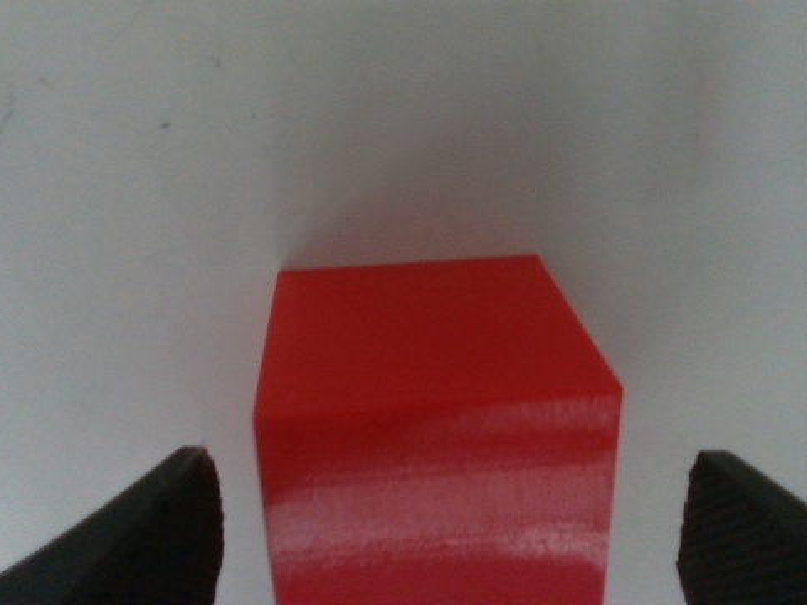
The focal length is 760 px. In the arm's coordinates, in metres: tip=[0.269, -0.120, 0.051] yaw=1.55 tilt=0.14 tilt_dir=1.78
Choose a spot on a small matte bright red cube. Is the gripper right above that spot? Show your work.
Small matte bright red cube: at (434, 429)
Spot straight below the gripper: (449, 510)
Offset right in the picture ~ -0.004 m
Offset up in the picture ~ 0.022 m
Picture right, in the arm's axes = (cos(yaw), sin(yaw)) = (cos(1.55), sin(1.55)) = (0.021, 1.000)
Picture up, in the arm's axes = (-sin(yaw), cos(yaw)) = (-1.000, 0.021)
Move = offset right * picture right + offset up * picture up = -0.004 * (0.021, 1.000) + 0.022 * (-1.000, 0.021) = (-0.022, -0.004) m
New position = tip + move = (0.269, -0.120) + (-0.022, -0.004) = (0.247, -0.124) m
Length of the move = sqrt((-0.022)**2 + (-0.004)**2) = 0.022 m
Lined up (within 0.02 m)? 0.022 >= 0.02, so no
